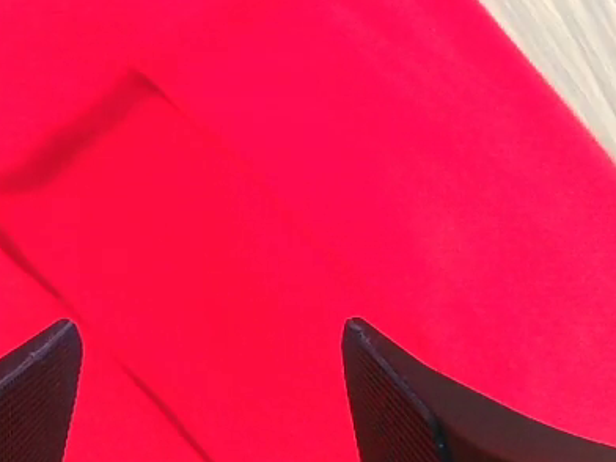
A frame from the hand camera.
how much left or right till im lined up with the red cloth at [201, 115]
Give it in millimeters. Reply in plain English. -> 3 millimetres to the left, approximately.
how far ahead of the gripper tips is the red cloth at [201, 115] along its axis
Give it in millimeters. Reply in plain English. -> Approx. 88 millimetres.
